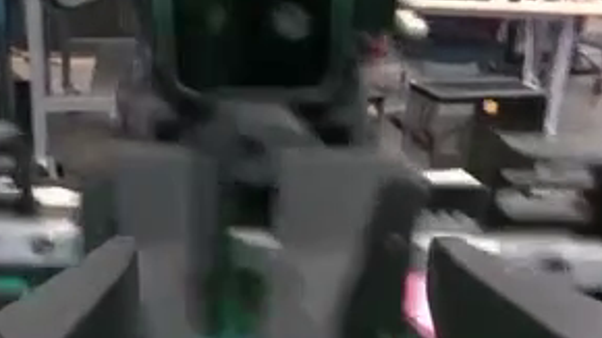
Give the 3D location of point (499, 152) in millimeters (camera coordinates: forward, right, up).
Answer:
(167, 47, 4)

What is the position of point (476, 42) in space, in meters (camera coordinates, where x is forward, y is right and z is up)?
(3.447, 0.858, 0.631)

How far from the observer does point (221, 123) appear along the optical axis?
0.165 meters

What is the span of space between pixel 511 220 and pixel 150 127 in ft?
0.303

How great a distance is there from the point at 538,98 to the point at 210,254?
8.674 feet

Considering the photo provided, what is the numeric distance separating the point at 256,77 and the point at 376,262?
0.186 ft

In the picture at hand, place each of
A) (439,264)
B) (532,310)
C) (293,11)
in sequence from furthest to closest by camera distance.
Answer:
(293,11) > (439,264) > (532,310)

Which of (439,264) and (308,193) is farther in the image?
(308,193)

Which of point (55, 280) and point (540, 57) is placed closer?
point (55, 280)

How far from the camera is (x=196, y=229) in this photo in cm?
13.3

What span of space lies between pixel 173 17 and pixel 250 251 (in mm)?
61

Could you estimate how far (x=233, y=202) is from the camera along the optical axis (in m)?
0.150

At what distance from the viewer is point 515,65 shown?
3.451 metres

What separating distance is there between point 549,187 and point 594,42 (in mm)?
5053

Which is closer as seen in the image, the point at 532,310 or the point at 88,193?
the point at 532,310

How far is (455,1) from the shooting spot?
3007mm

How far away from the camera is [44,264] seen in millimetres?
160

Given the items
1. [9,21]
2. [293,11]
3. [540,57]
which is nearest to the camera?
[293,11]

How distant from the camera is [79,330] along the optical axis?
72mm

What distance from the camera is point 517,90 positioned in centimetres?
265.7

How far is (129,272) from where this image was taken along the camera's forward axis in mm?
93

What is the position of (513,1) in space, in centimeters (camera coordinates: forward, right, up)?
(308.5, 93.1, 74.7)
